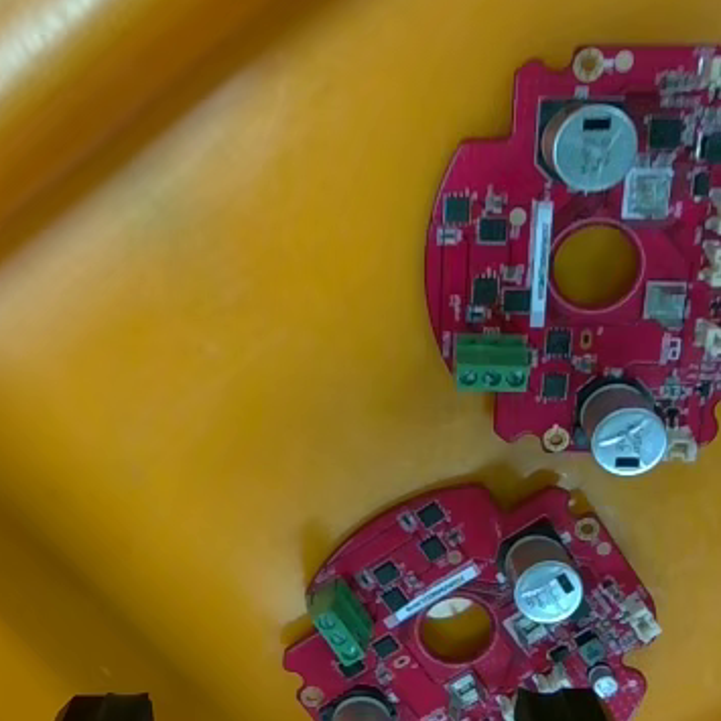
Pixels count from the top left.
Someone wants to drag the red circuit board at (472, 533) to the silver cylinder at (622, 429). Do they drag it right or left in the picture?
right
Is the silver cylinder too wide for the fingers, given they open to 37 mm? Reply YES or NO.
NO
